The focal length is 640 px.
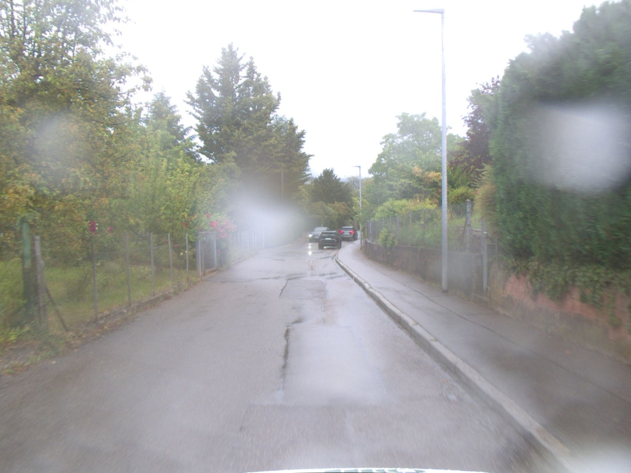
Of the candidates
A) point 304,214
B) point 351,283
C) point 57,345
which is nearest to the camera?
point 57,345

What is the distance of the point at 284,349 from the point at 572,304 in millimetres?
3768

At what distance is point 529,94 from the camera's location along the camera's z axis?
7181mm

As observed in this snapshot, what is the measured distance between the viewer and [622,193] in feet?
20.2

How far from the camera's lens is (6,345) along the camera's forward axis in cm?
750

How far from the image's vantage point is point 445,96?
46.7ft

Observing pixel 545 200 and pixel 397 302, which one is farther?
pixel 397 302

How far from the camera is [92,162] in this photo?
10.3 metres

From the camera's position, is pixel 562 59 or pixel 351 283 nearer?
pixel 562 59

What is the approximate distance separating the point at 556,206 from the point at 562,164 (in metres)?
0.60

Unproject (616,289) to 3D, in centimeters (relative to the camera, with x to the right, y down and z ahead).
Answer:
(323, 55, 671)

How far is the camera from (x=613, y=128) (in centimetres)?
614

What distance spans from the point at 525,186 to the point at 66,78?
641 cm

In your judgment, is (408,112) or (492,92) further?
(408,112)

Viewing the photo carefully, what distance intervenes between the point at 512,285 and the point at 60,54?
756 cm

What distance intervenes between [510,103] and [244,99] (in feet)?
170

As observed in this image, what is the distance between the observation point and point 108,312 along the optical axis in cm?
1094

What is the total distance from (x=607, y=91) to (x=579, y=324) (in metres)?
2.97

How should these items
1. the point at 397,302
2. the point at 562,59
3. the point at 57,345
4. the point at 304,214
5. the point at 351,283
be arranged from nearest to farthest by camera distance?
1. the point at 562,59
2. the point at 57,345
3. the point at 397,302
4. the point at 351,283
5. the point at 304,214

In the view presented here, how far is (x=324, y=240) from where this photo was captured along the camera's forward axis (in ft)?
171

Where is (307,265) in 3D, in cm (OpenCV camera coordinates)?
(-35, 120, 2808)

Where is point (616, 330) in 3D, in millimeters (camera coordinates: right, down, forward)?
(3310, 987, 6875)

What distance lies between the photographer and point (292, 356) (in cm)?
793
